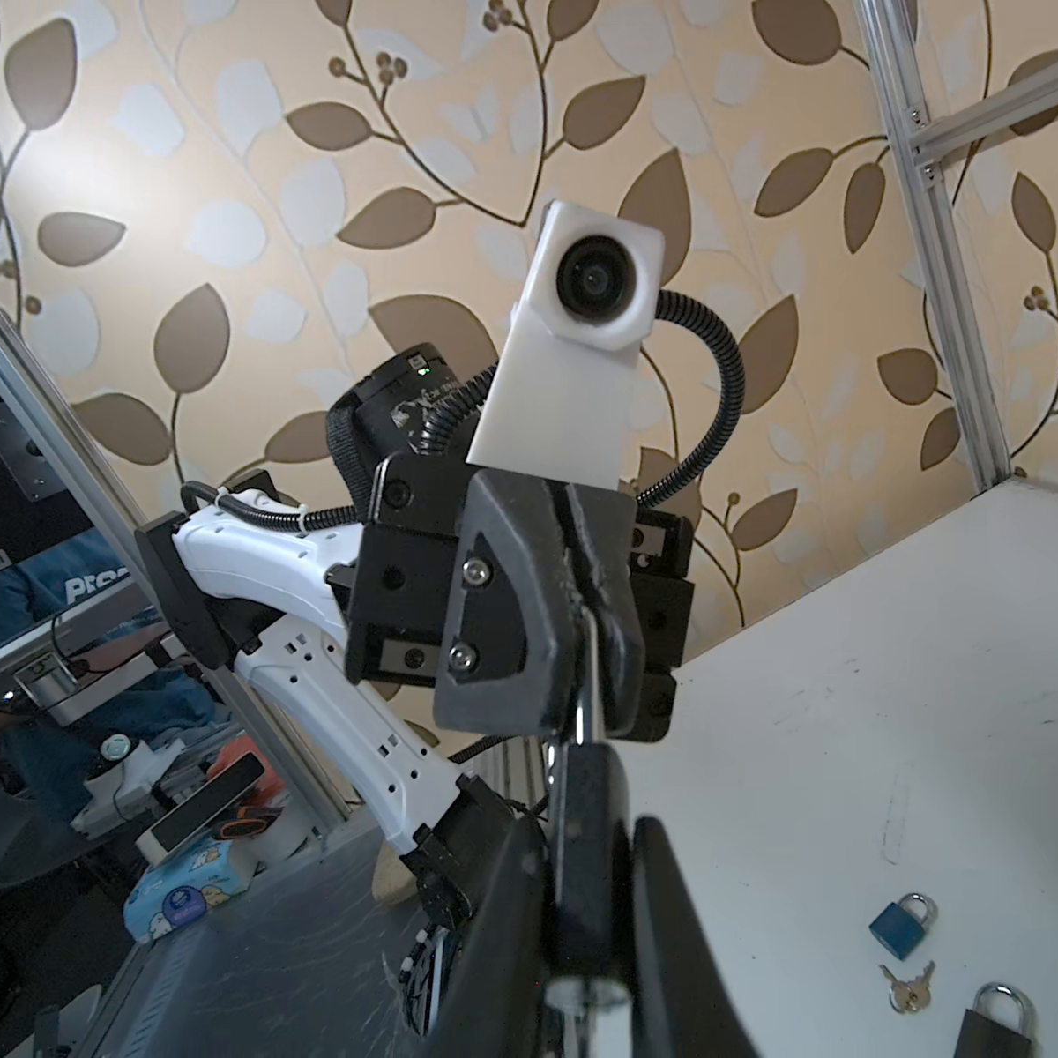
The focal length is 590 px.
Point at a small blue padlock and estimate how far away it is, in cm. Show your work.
Location: (895, 927)
Opposite edges: (884, 945), (928, 897)
Apparent size = sqrt((928 - 884)**2 + (945 - 897)**2) = 65 px
Physical size ~ 4.5 cm
Depth = focal length * physical size / apparent size = 590 * 4.5 / 65 = 40.8 cm
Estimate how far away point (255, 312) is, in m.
0.662
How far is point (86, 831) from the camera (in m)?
1.160
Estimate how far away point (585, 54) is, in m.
0.661
